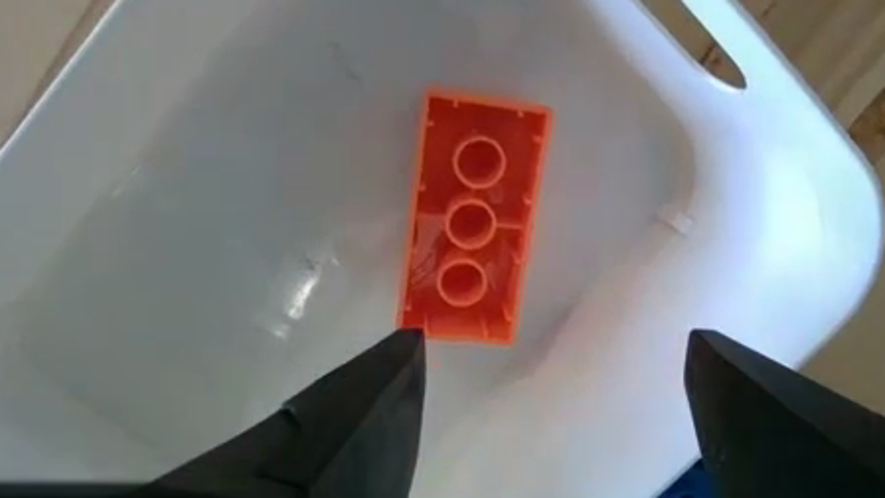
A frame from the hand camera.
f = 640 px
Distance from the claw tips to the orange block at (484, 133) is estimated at 7 centimeters.
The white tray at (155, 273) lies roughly 13 centimeters from the fingertips.
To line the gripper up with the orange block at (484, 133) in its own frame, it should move 2 centimeters left and 3 centimeters up.
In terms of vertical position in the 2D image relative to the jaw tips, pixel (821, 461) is further down.
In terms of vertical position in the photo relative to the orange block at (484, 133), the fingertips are further down.
